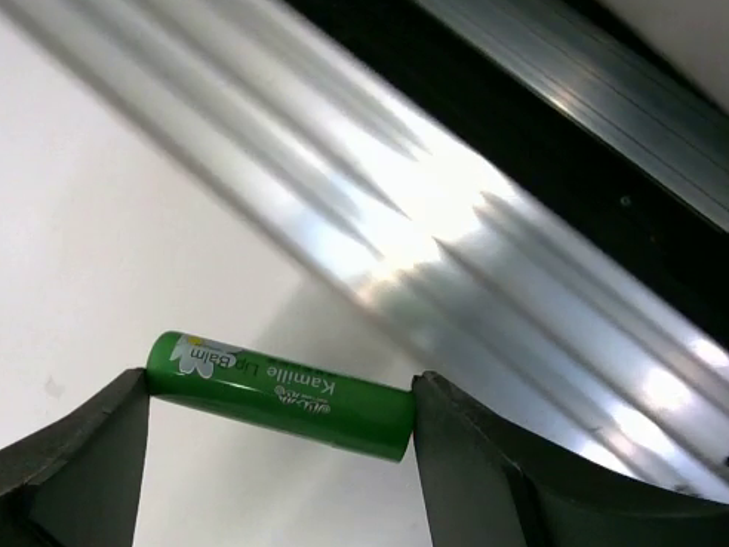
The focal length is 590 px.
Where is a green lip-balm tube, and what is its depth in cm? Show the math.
Pixel: (344, 411)
Edge pixels: (149, 360), (413, 430)
Size in pixels = √((413 - 149)² + (430 - 360)²) = 273 px
Actual size ≈ 6.6 cm
Distance from the camera = focal length · actual size / size in pixels = 590 · 6.6 / 273 = 14.3 cm
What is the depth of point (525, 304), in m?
0.241
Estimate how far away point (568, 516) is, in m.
0.066
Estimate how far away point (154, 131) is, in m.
0.251
